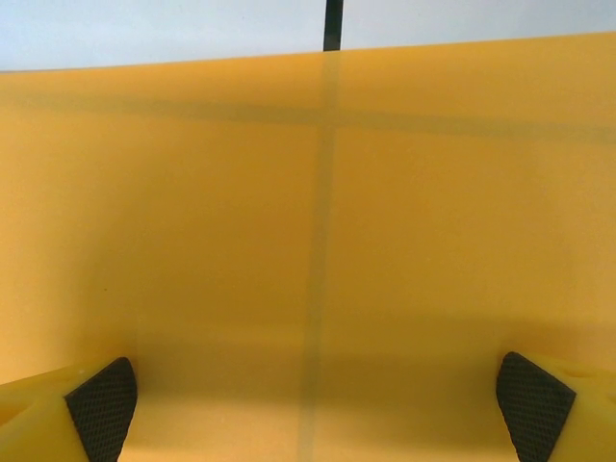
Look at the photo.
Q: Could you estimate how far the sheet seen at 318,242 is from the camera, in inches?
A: Around 3.6 inches.
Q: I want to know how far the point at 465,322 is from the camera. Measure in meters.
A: Around 0.093 meters.
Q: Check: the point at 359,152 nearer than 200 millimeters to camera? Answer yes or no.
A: Yes.
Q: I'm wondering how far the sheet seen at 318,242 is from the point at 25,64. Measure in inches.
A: Around 3.3 inches.
